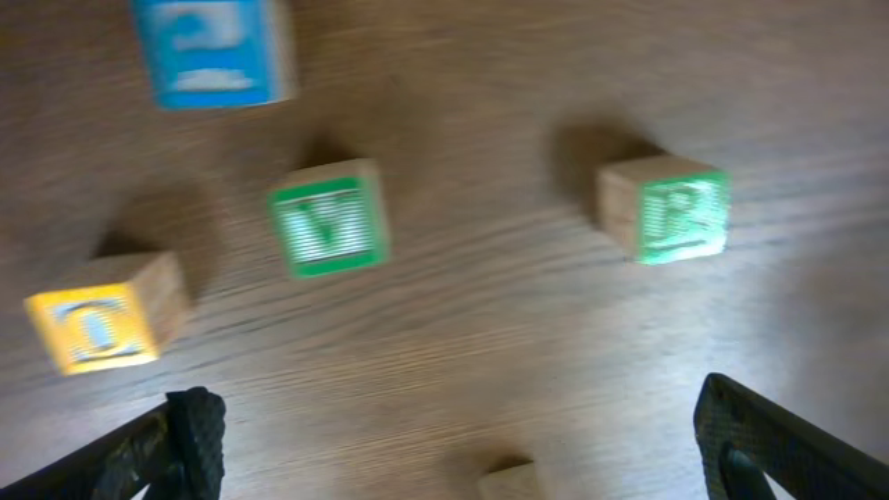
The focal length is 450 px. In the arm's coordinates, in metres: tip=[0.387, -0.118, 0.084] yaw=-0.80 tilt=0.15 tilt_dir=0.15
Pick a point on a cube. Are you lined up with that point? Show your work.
Cube: at (109, 314)
Where the gripper would land: (423, 258)
Error right in the image ~ -0.105 m
Error up in the image ~ -0.006 m
Image right, in the arm's axes = (cos(yaw), sin(yaw)) = (cos(-0.80), sin(-0.80)) = (0.697, -0.717)
Image up, in the arm's axes = (-sin(yaw), cos(yaw)) = (0.717, 0.697)
Move = error right * image right + error up * image up = -0.105 * (0.697, -0.717) + (-0.006) * (0.717, 0.697) = (-0.077, 0.071) m
New position = tip + move = (0.387, -0.118) + (-0.077, 0.071) = (0.310, -0.047) m
Length of the move = sqrt((-0.077)**2 + 0.071**2) = 0.105 m
Lined up (within 0.02 m)? 0.105 >= 0.02, so no
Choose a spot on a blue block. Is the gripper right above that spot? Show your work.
Blue block: at (217, 42)
Where the gripper would land: (423, 258)
Error right in the image ~ -0.057 m
Error up in the image ~ 0.076 m
Image right, in the arm's axes = (cos(yaw), sin(yaw)) = (cos(-0.80), sin(-0.80)) = (0.697, -0.717)
Image up, in the arm's axes = (-sin(yaw), cos(yaw)) = (0.717, 0.697)
Move = error right * image right + error up * image up = -0.057 * (0.697, -0.717) + 0.076 * (0.717, 0.697) = (0.015, 0.094) m
New position = tip + move = (0.387, -0.118) + (0.015, 0.094) = (0.402, -0.024) m
Length of the move = sqrt(0.015**2 + 0.094**2) = 0.095 m
Lined up (within 0.02 m)? 0.095 >= 0.02, so no
